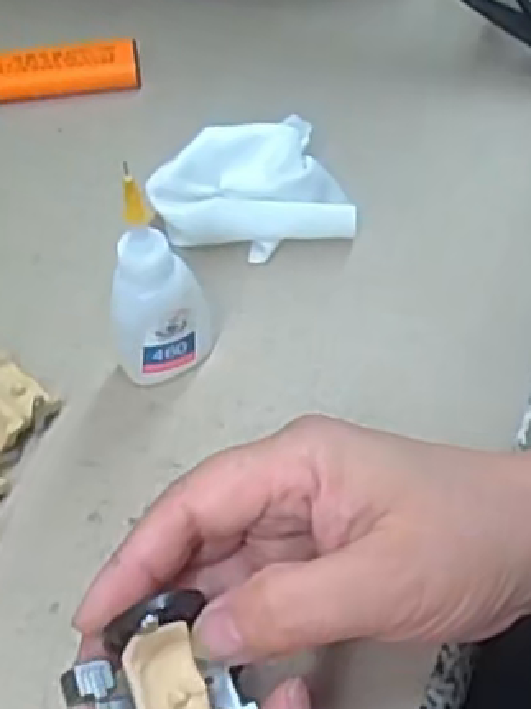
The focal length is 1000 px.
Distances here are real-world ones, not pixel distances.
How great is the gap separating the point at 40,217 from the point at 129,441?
11.6 cm

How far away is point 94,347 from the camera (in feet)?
1.227

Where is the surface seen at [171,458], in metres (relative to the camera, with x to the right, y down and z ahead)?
(-0.031, 0.035, 0.344)

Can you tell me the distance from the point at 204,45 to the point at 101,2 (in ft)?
0.196

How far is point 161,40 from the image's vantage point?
18.38 inches

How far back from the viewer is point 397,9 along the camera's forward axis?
1.565 feet

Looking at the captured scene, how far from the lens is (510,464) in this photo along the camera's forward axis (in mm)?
281

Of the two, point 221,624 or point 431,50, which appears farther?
point 431,50

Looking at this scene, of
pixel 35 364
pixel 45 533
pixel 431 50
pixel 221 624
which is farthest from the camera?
pixel 431 50

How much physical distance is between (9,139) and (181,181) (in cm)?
10.5

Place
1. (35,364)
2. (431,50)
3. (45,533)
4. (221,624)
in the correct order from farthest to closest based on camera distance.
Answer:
(431,50) → (35,364) → (45,533) → (221,624)

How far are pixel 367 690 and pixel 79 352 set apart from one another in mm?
158

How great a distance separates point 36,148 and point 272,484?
23.6 cm

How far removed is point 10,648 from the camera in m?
0.313

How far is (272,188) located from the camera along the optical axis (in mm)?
387

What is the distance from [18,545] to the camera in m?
0.331

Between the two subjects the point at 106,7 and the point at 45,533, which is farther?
the point at 106,7

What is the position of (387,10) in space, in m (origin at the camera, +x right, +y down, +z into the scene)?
(0.059, -0.167, 0.478)

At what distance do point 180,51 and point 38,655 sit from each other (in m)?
0.282

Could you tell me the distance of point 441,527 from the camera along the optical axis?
0.259 m

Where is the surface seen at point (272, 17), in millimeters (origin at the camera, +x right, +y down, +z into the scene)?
(3, -165, 486)

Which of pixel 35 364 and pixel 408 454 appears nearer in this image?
pixel 408 454

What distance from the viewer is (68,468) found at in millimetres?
348
